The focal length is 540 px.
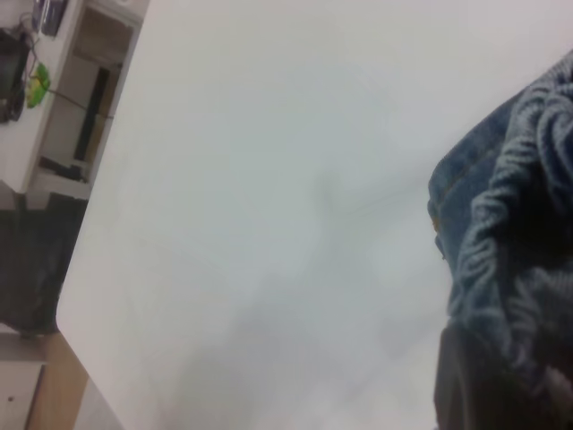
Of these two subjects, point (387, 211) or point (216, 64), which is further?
point (216, 64)

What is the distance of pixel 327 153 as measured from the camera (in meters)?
0.419

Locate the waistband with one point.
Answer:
(524, 207)

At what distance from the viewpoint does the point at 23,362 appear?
2559 millimetres

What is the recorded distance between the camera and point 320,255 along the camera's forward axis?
40.1 cm

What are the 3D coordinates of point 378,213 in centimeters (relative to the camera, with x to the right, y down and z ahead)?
(6.5, -0.4, 36.7)

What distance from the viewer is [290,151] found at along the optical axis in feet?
1.484

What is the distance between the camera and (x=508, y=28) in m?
0.319

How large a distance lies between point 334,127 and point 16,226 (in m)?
1.574

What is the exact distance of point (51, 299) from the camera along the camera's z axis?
1.841 meters

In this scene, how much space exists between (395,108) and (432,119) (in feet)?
0.113

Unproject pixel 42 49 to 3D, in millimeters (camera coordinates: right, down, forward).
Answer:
(-717, -510, 1647)

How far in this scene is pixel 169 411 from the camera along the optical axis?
0.506 meters

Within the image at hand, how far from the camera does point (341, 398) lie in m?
0.360

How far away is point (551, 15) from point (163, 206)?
16.44 inches

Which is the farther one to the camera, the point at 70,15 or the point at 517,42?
the point at 70,15

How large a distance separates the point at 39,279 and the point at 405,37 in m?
1.701

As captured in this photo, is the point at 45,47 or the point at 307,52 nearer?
the point at 307,52
